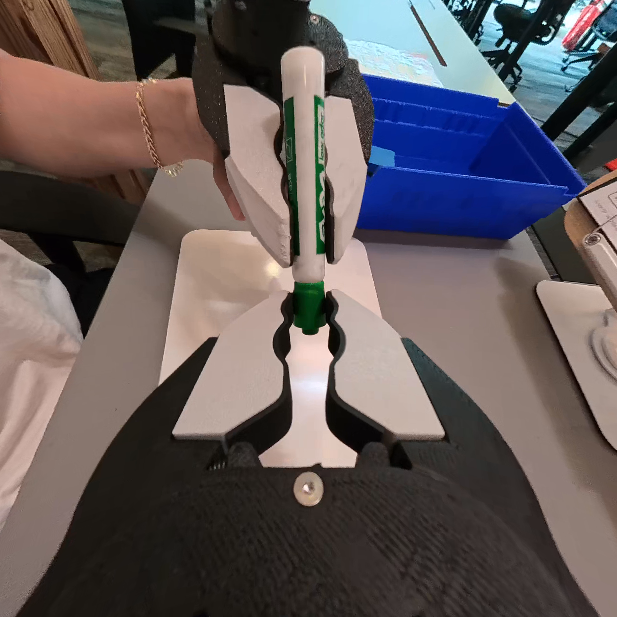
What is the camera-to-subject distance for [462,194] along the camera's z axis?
314 millimetres

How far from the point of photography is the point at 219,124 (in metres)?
0.119

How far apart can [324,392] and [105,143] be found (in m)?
0.300

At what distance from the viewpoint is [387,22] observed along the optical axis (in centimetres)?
80.8

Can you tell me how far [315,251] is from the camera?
0.119m

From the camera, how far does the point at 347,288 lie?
315 millimetres

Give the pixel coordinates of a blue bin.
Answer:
(467, 173)

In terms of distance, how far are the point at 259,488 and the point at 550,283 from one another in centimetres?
49.3

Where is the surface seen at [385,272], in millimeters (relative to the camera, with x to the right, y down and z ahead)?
(101, -47, 339)

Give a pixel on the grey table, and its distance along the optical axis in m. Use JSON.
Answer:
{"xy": [451, 317], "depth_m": 0.323}

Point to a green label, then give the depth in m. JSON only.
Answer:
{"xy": [290, 160], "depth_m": 0.115}

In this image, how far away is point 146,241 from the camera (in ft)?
0.980

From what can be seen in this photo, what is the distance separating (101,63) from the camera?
177.1 cm

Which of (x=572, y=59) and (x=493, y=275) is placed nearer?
(x=493, y=275)

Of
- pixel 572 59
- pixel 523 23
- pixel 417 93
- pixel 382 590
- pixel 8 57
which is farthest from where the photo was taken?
pixel 572 59

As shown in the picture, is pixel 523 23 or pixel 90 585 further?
pixel 523 23

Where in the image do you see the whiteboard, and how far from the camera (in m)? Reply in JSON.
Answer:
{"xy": [217, 283], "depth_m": 0.288}

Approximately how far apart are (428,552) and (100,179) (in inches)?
39.90

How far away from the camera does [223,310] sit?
27.5 centimetres

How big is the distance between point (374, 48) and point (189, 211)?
732 mm

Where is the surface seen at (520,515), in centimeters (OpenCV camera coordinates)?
(4.1, 4.0, 5.0)
